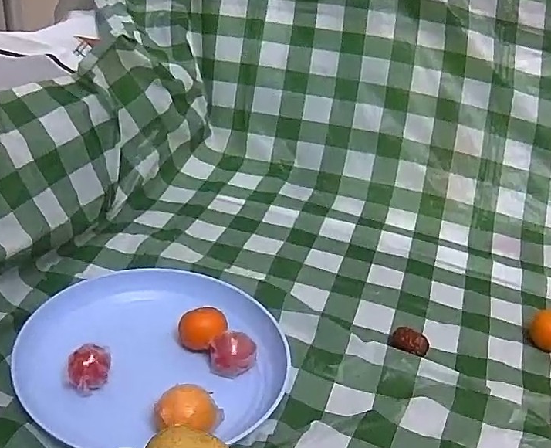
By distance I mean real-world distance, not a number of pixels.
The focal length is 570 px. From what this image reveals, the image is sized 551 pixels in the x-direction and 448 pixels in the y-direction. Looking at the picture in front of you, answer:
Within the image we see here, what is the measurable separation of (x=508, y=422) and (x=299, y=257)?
0.251 meters

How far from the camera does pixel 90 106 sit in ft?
1.769

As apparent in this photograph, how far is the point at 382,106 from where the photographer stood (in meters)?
0.669

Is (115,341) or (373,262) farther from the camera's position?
(373,262)

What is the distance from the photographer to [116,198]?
57.7 cm

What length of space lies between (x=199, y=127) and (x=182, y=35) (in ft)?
0.443

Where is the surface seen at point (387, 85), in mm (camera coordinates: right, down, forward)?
(134, -166, 666)

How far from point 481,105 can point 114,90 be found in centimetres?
40.8

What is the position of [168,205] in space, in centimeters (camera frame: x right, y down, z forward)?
(-11.5, -2.1, 62.1)

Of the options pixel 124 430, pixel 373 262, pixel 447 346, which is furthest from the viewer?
pixel 373 262

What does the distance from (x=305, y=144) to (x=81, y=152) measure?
277 millimetres

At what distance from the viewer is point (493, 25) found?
62.4 cm

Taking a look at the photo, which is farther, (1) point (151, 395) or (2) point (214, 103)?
(2) point (214, 103)

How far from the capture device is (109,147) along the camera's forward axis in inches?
21.94

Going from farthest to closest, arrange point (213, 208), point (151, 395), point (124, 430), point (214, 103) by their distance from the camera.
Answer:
1. point (214, 103)
2. point (213, 208)
3. point (151, 395)
4. point (124, 430)

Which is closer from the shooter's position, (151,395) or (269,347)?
(151,395)

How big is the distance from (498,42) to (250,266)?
0.399 meters

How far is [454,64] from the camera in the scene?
64.3cm

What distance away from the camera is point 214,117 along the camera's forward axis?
715 mm

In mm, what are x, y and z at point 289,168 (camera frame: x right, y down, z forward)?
(17, -66, 692)

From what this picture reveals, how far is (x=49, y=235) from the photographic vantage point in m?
0.464

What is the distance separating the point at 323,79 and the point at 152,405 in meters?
0.453

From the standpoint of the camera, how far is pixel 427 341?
0.459m
